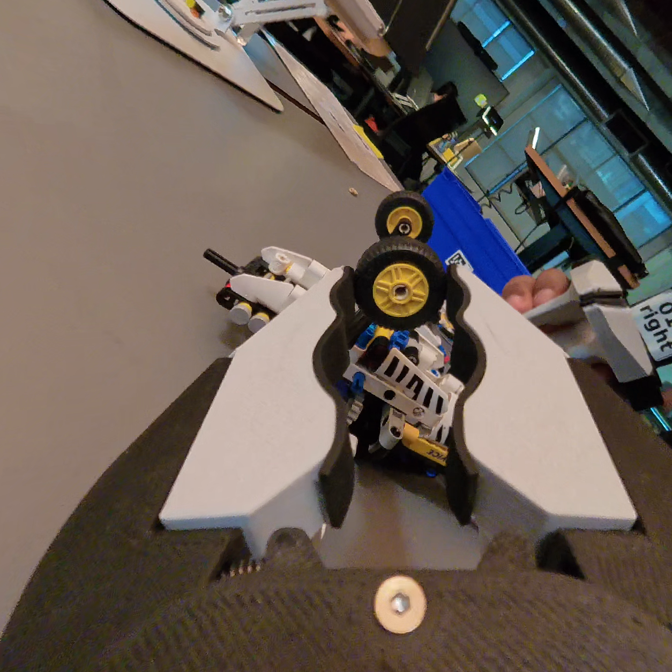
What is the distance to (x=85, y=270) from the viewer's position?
0.177 meters

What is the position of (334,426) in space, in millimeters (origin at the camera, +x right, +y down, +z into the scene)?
(1, 16, 80)

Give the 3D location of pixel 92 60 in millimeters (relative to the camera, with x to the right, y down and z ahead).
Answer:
(-133, -159, 267)

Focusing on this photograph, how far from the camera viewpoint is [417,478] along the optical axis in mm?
257

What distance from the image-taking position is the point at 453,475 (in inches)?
3.06

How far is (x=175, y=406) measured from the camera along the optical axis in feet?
0.291

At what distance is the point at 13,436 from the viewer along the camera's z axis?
0.425 ft

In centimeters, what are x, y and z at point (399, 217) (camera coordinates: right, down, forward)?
(3.5, -5.8, 20.6)

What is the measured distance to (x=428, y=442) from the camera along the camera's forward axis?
20.8 centimetres

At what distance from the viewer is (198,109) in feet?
1.104

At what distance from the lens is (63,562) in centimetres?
6.7

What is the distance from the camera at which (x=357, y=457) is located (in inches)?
9.00
